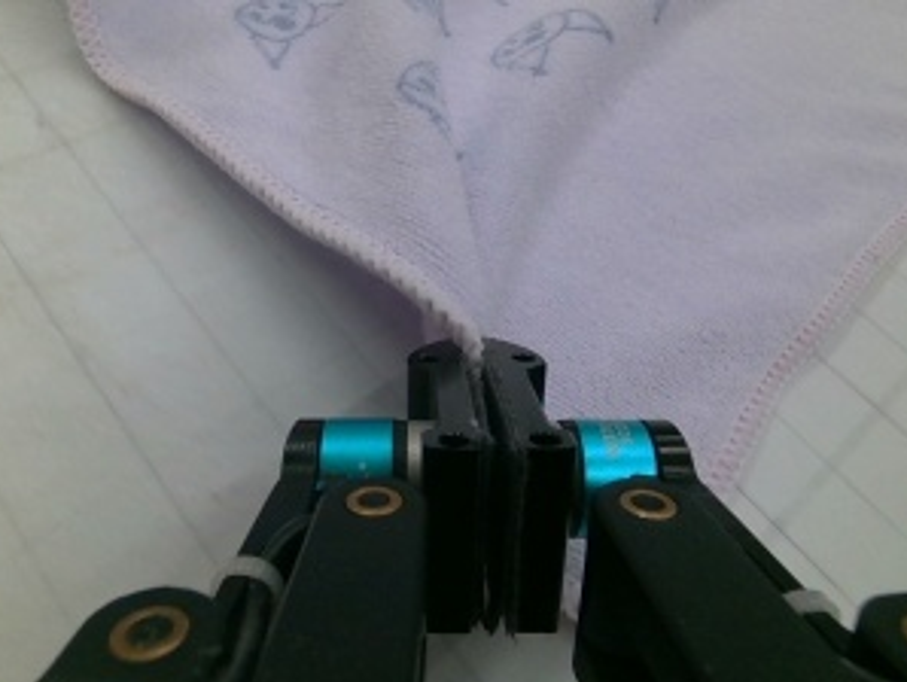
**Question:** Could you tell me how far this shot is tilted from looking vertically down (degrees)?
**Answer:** 35

